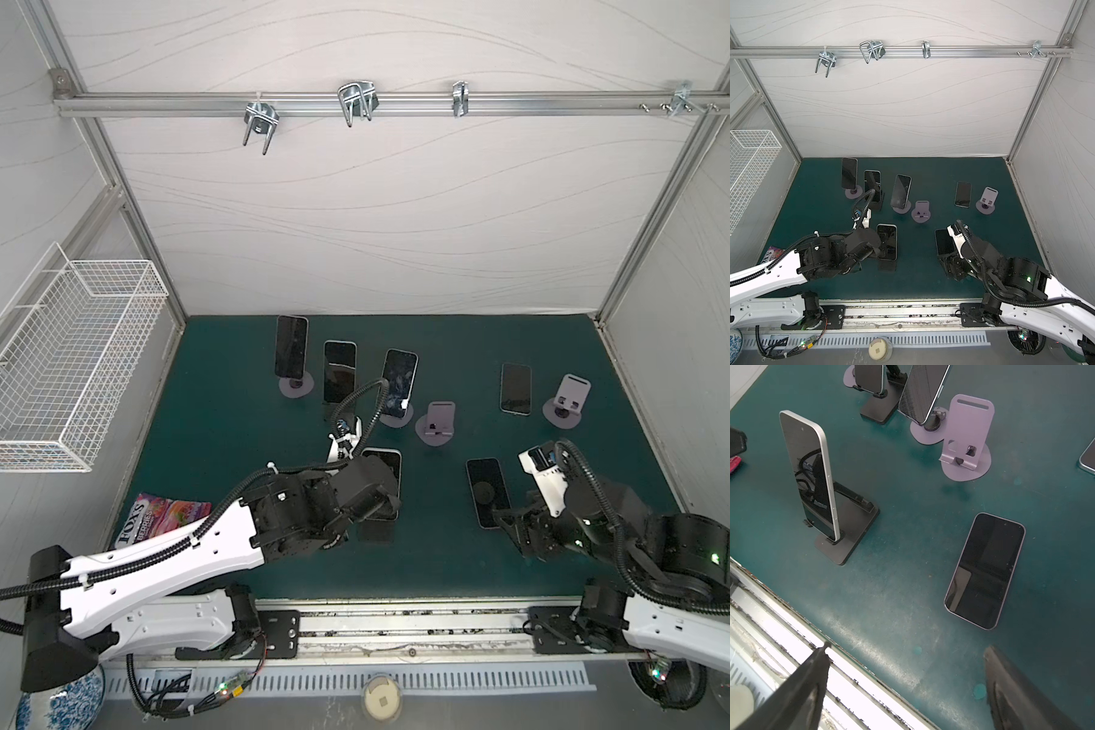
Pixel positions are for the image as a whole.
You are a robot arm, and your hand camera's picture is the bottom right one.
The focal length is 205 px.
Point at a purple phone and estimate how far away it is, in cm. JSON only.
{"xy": [984, 570], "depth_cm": 28.7}
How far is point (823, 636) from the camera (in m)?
0.31
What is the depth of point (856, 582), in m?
0.33
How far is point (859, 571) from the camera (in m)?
0.33
